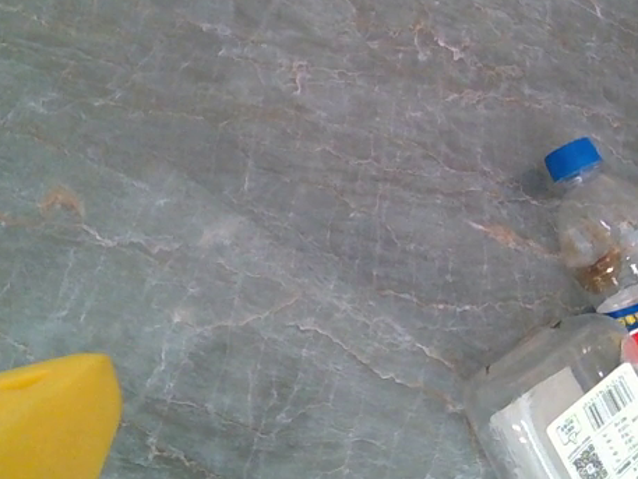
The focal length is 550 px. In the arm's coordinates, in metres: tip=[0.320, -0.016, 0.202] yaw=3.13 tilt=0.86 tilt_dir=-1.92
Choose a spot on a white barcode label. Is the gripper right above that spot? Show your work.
White barcode label: at (610, 443)
Going straight down, the gripper lands at: (253, 379)
Offset right in the image: about 0.160 m
Offset up in the image: about -0.030 m
Image right, in the arm's axes = (cos(yaw), sin(yaw)) = (cos(3.13), sin(3.13)) = (-1.000, 0.012)
Image up, in the arm's axes = (-sin(yaw), cos(yaw)) = (-0.012, -1.000)
Move = offset right * image right + offset up * image up = 0.160 * (-1.000, 0.012) + (-0.030) * (-0.012, -1.000) = (-0.160, 0.032) m
Goal = tip + move = (0.320, -0.016) + (-0.160, 0.032) = (0.160, 0.016) m
Distance to move = sqrt((-0.160)^2 + 0.032^2) = 0.163 m
Lined up (within 0.02 m)? 0.163 >= 0.02, so no
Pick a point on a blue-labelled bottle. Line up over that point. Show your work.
Blue-labelled bottle: at (623, 253)
Going straight down, the gripper lands at: (253, 379)
Offset right in the image: about 0.194 m
Offset up in the image: about 0.064 m
Image right, in the arm's axes = (cos(yaw), sin(yaw)) = (cos(3.13), sin(3.13)) = (-1.000, 0.012)
Image up, in the arm's axes = (-sin(yaw), cos(yaw)) = (-0.012, -1.000)
Move = offset right * image right + offset up * image up = 0.194 * (-1.000, 0.012) + 0.064 * (-0.012, -1.000) = (-0.195, -0.062) m
Goal = tip + move = (0.320, -0.016) + (-0.195, -0.062) = (0.125, -0.078) m
Distance to move = sqrt((-0.195)^2 + (-0.062)^2) = 0.205 m
Lined up before moving (within 0.02 m)? 0.205 >= 0.02, so no
